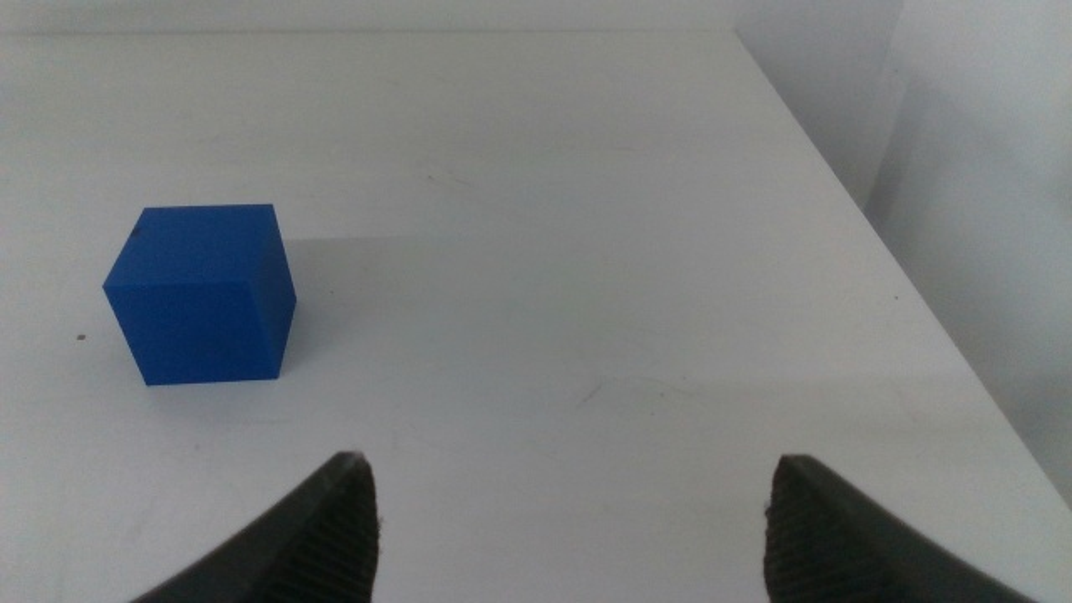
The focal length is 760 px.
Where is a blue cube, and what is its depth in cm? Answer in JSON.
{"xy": [203, 293], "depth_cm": 27.4}
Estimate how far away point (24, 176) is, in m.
0.415
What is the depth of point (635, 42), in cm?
59.0
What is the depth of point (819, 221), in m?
0.399
